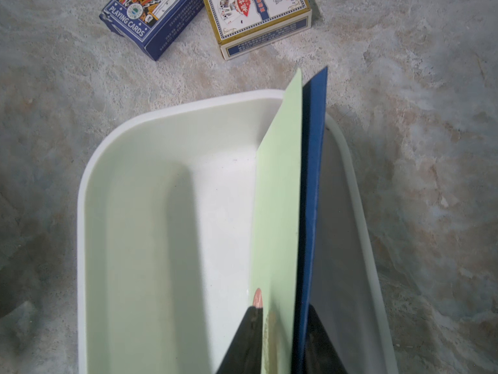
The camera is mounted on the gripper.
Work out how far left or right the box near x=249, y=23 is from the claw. left: 26 millimeters
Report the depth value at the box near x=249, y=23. around 194 millimeters
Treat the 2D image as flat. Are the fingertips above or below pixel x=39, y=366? above
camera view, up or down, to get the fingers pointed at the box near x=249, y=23 up
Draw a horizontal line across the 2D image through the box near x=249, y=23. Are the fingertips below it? yes
